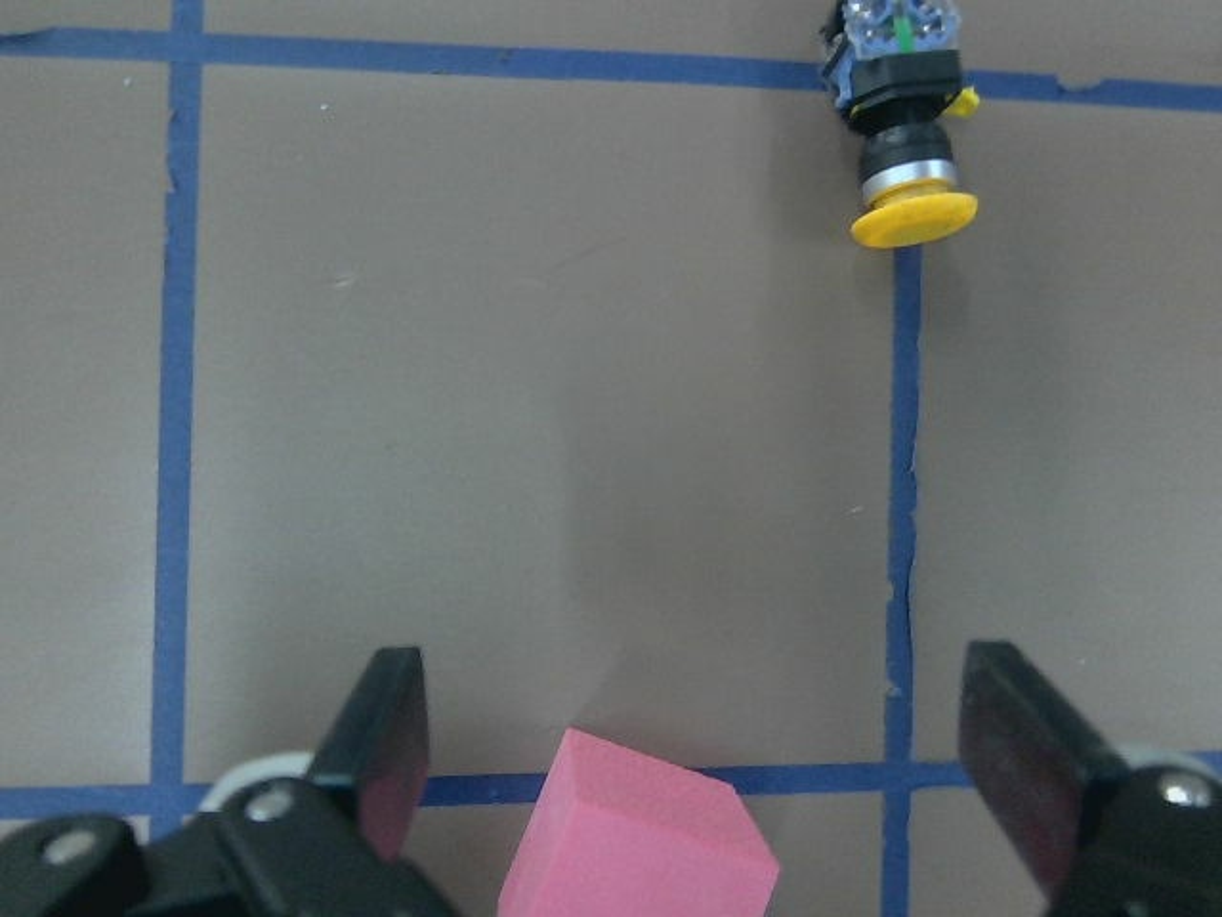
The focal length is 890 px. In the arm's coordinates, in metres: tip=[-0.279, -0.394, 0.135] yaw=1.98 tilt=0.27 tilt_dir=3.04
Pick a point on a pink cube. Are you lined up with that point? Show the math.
Pink cube: pixel (634, 835)
Going straight down, the gripper lands at: (615, 586)
Offset right in the picture ≈ -0.001 m
Offset up in the picture ≈ -0.058 m
Picture right, in the arm's axes = (cos(yaw), sin(yaw)) = (cos(1.98), sin(1.98)) = (-0.398, 0.917)
Picture up, in the arm's axes = (-sin(yaw), cos(yaw)) = (-0.917, -0.398)
Move = offset right * picture right + offset up * picture up = -0.001 * (-0.398, 0.917) + (-0.058) * (-0.917, -0.398) = (0.054, 0.022) m
New position = tip + move = (-0.279, -0.394) + (0.054, 0.022) = (-0.225, -0.372) m
Distance to move = sqrt(0.054^2 + 0.022^2) = 0.058 m
Lined up (within 0.02 m)? 0.058 >= 0.02, so no
